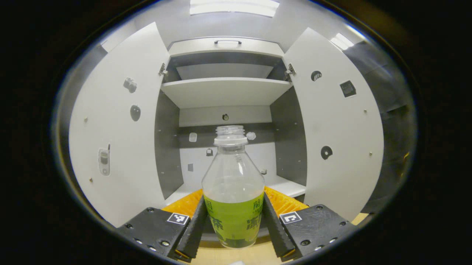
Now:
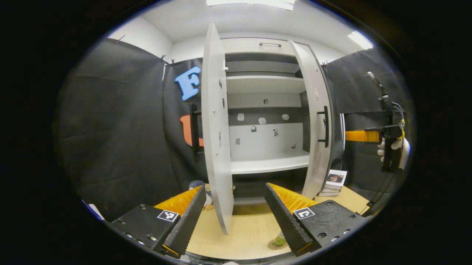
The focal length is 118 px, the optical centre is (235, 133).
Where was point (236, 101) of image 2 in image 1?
[188, 117]
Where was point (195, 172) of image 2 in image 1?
hidden
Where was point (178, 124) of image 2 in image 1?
hidden
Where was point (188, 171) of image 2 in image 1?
hidden
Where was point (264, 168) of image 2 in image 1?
hidden
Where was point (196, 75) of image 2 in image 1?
hidden
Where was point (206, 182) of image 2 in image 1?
hidden
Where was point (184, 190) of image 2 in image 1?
hidden
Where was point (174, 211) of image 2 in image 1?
on the gripper
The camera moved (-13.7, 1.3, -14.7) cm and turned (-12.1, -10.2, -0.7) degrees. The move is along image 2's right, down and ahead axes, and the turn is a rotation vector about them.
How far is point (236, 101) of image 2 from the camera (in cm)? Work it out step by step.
Same point in image 1: (188, 117)
Lens distortion: too large to triangulate
Estimated depth ≈ 69.2 cm
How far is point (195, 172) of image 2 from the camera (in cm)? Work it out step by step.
Same point in image 1: hidden, so can't triangulate
Estimated depth ≈ 97.6 cm
